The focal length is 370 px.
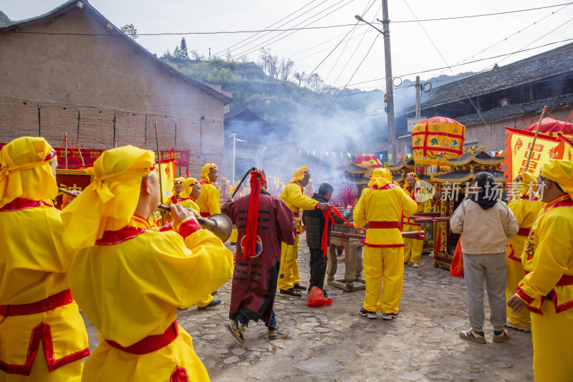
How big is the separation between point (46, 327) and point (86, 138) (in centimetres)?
1263

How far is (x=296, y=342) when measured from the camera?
4.62m

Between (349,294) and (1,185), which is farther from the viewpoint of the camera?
(349,294)

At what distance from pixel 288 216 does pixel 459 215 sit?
2239mm

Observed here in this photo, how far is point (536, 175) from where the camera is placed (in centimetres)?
540

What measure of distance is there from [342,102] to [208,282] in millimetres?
45834

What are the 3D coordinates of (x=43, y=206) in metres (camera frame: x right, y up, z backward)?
(-1.63, -0.11, -2.47)

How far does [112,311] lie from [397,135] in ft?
75.0

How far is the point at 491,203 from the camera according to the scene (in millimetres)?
4539

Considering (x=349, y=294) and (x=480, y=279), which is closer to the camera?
(x=480, y=279)

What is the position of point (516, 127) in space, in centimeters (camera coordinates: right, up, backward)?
(1002, 277, -1605)

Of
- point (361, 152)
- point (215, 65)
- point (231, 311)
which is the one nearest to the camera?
point (231, 311)

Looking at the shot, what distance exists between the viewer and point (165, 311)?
1.80 metres

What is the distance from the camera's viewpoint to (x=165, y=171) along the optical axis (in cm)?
759

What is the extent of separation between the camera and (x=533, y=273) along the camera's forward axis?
111 inches

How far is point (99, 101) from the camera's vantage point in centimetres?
1427

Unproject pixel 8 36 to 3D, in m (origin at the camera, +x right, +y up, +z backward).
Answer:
(-9.88, 5.47, -13.10)

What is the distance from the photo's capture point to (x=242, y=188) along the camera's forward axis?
14.4 meters

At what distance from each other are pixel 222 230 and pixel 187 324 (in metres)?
3.56

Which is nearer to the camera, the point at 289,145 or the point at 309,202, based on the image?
the point at 309,202

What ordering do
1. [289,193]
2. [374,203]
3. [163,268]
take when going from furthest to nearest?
[289,193] → [374,203] → [163,268]

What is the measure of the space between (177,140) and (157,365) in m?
14.2

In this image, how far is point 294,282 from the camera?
6.96 meters
